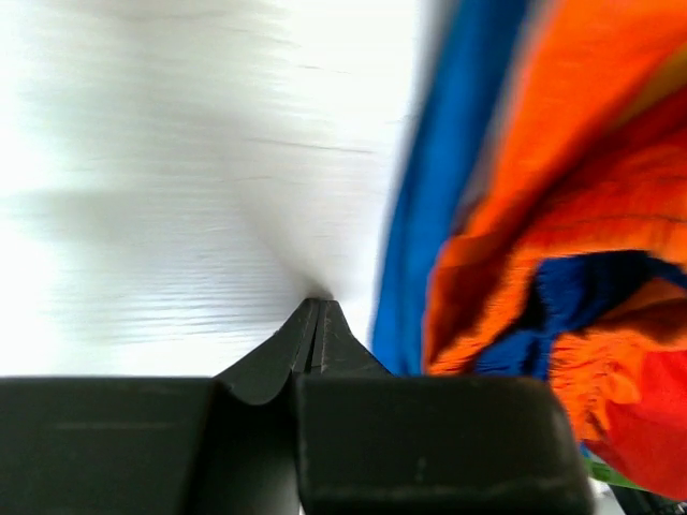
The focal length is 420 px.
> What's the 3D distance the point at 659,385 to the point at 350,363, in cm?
15.5 cm
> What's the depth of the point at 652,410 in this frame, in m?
0.175 m
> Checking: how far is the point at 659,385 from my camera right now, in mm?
169 mm
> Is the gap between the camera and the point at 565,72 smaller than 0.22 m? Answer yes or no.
yes
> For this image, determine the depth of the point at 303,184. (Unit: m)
0.107 m
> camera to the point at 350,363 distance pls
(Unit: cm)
8.8 cm
